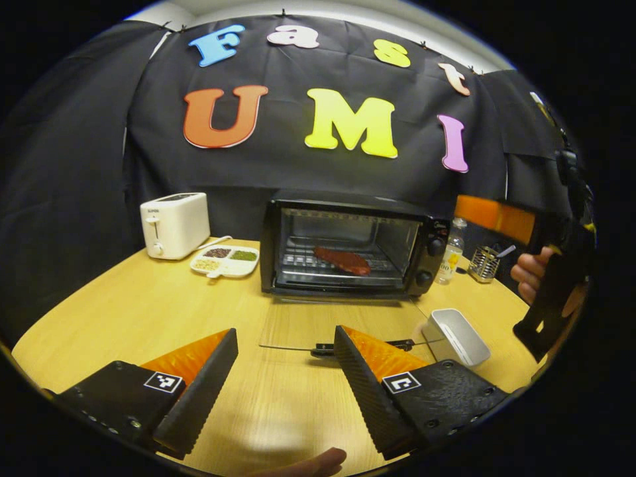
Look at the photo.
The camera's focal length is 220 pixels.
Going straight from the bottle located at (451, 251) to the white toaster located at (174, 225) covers 66 cm.
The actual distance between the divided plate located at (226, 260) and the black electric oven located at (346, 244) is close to 31 cm.
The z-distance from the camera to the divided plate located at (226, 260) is 45 cm.
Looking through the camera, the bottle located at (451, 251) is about 45 cm away.
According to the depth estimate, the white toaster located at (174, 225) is 39 cm from the camera.
